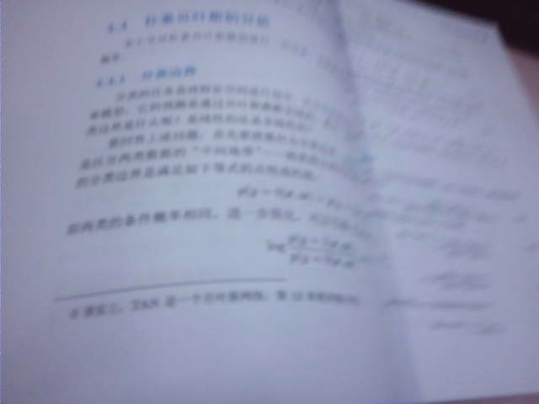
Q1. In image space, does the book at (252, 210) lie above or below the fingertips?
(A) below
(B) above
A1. B

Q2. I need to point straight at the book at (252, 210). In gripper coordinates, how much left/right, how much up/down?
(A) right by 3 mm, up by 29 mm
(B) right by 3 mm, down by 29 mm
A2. A

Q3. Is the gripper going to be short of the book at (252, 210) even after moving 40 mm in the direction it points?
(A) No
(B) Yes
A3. A

